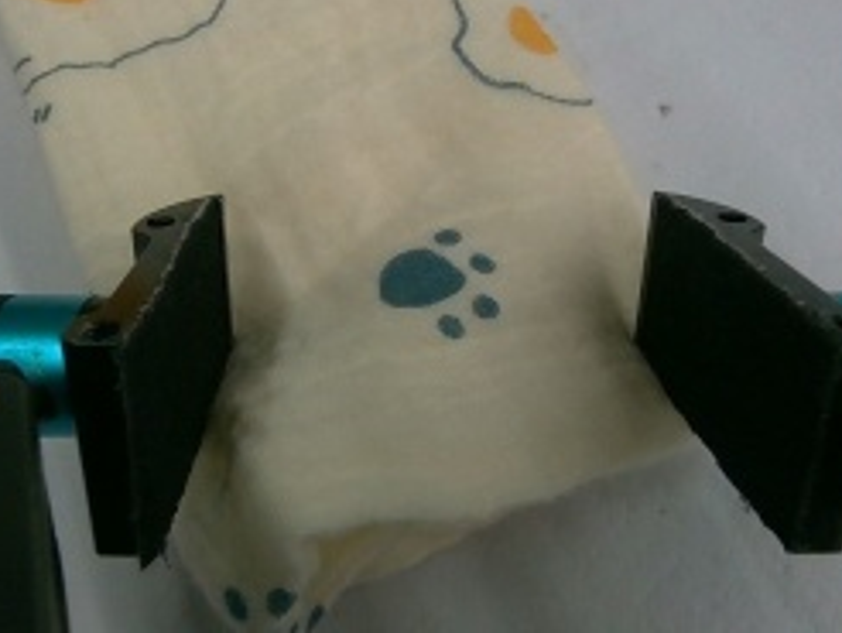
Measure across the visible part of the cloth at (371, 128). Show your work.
Real size ~ 7.2 cm
Opposite edges: (72, 235), (562, 61)
Size in the image = sqrt((562 - 72)**2 + (235 - 61)**2) = 520 px
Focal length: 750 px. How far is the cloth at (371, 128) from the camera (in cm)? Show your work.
Depth = focal length * real size / size in the image = 750 * 7.2 / 520 = 10.4 cm
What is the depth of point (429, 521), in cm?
8.1
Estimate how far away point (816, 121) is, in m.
0.119
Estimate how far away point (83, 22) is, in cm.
11.2
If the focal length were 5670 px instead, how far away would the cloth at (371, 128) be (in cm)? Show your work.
Depth = focal length * real size / size in the image = 5670 * 7.2 / 520 = 78.5 cm
